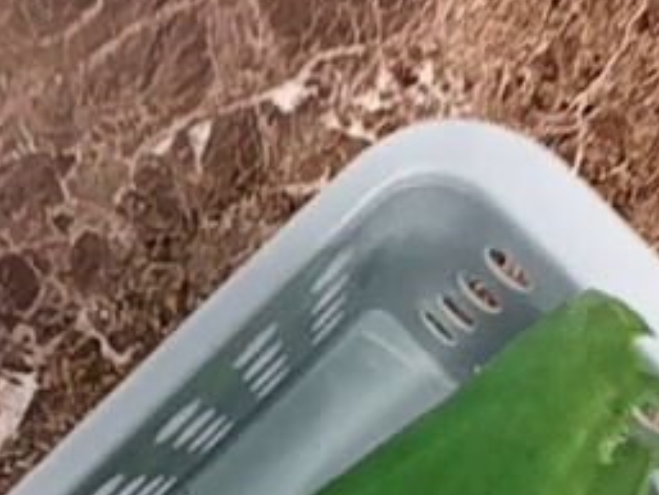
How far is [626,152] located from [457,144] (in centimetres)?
10.9

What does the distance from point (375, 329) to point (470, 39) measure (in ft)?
0.24

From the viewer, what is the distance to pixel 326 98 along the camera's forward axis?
202mm

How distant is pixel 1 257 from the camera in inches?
7.51

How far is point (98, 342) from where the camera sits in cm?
18.8

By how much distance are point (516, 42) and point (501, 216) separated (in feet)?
0.37

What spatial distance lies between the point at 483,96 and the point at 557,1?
34 millimetres

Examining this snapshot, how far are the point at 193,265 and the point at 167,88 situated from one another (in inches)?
1.68

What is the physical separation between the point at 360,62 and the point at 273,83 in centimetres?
2.1

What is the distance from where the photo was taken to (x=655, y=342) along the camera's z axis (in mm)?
100

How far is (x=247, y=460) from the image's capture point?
0.18 meters

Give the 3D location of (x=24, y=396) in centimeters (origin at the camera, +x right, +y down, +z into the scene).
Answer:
(-6.7, 3.3, 18.4)

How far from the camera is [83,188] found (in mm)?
195

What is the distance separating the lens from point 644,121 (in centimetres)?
20.5

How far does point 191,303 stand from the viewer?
7.51 inches

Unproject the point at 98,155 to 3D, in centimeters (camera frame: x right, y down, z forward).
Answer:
(-5.3, -2.2, 19.7)

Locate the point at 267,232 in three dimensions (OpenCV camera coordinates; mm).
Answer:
(-14, -3, 194)

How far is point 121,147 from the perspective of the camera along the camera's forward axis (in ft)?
0.65
